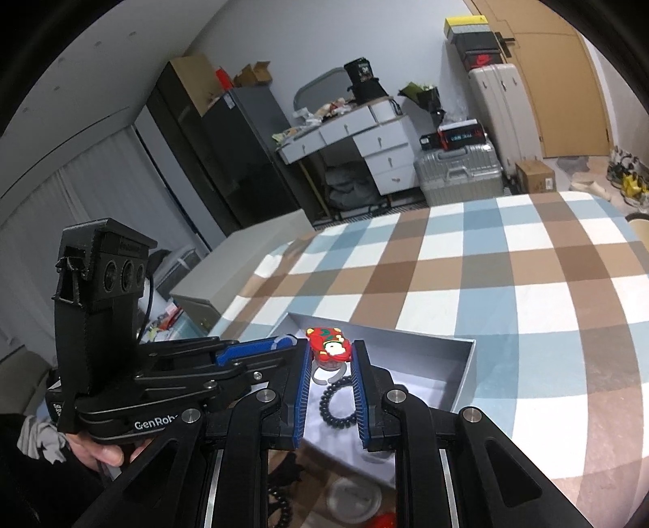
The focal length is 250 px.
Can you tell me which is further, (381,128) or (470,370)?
(381,128)

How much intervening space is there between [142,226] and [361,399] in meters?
3.53

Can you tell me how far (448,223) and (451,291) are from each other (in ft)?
0.52

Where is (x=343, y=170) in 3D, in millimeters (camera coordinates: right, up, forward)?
(94, 902, 1875)

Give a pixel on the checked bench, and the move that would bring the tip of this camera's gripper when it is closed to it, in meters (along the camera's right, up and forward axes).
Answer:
(507,264), offset (0.202, 0.057, 0.108)

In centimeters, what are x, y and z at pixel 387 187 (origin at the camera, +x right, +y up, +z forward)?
(38.3, 65.2, 161.1)

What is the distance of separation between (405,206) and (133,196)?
3217 mm

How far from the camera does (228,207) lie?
2470 mm

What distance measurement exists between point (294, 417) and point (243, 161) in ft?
7.39

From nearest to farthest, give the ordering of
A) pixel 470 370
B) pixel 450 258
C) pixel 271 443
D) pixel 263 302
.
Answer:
pixel 271 443
pixel 470 370
pixel 450 258
pixel 263 302

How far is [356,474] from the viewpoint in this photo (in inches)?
5.86

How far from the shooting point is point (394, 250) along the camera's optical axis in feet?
1.23

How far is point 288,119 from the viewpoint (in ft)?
6.31

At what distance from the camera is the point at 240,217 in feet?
8.12

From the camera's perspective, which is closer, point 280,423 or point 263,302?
point 280,423

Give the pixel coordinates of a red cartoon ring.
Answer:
(329, 349)

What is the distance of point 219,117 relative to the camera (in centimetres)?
162.7

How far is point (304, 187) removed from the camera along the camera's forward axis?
2023 mm

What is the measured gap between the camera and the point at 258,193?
209.5 cm
